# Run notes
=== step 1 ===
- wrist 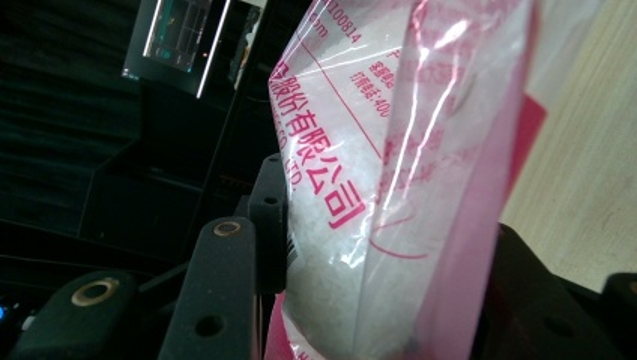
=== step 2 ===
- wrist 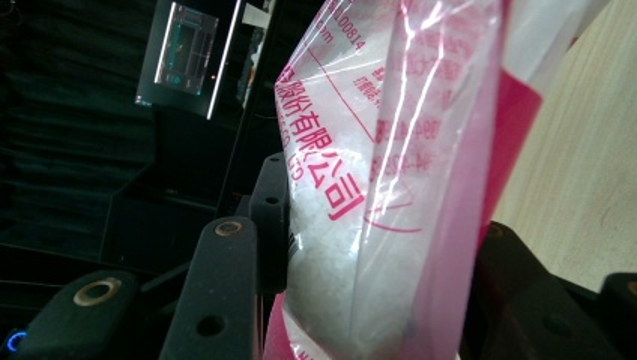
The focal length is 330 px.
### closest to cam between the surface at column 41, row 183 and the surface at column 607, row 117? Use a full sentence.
Of the surface at column 41, row 183 and the surface at column 607, row 117, the lower depth value goes to the surface at column 607, row 117.

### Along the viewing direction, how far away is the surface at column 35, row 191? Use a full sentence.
The estimated depth of the surface at column 35, row 191 from the camera is 176 cm.

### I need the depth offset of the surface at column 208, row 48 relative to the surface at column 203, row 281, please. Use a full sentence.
How much farther the surface at column 208, row 48 is than the surface at column 203, row 281 from the camera: 146 cm.

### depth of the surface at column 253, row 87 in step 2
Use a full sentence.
The distance between the camera and the surface at column 253, row 87 in step 2 comes out to 116 cm.

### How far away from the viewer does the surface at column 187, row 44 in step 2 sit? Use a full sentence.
The surface at column 187, row 44 in step 2 sits 150 cm from the camera.

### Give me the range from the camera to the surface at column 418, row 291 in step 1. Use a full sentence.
The range from the camera to the surface at column 418, row 291 in step 1 is 6 cm.

